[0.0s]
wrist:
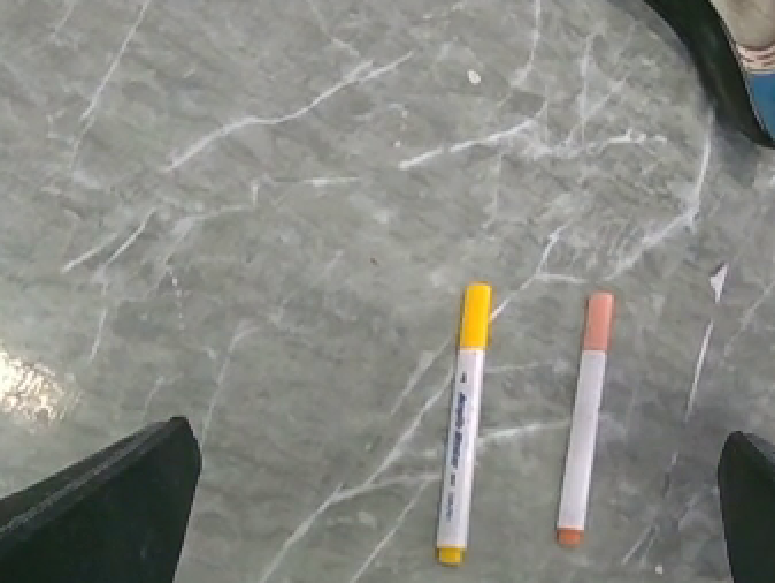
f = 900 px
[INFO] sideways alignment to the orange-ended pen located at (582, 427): 5 centimetres right
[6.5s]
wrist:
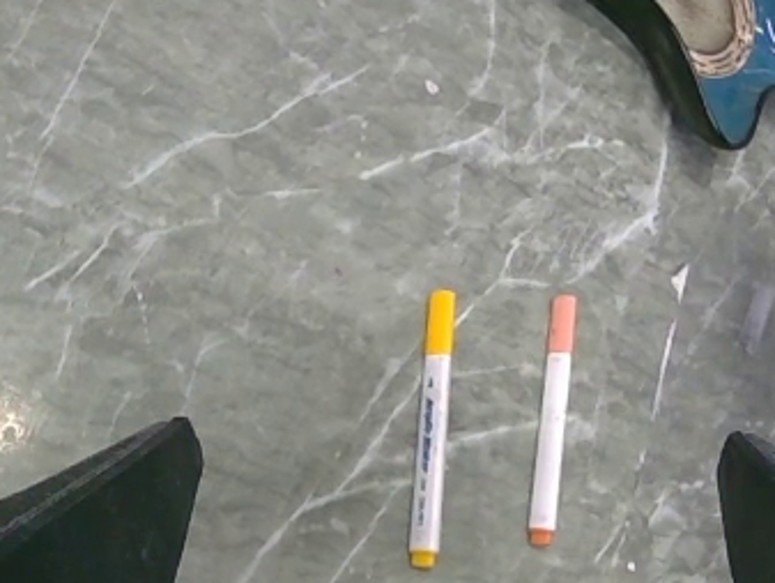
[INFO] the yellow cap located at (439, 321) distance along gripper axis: 19 centimetres
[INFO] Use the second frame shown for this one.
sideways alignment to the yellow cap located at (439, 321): 2 centimetres left
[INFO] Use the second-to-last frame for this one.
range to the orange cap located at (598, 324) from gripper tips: 30 centimetres
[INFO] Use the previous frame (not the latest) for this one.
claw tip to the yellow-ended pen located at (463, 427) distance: 25 centimetres
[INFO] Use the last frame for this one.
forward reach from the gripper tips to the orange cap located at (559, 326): 21 centimetres
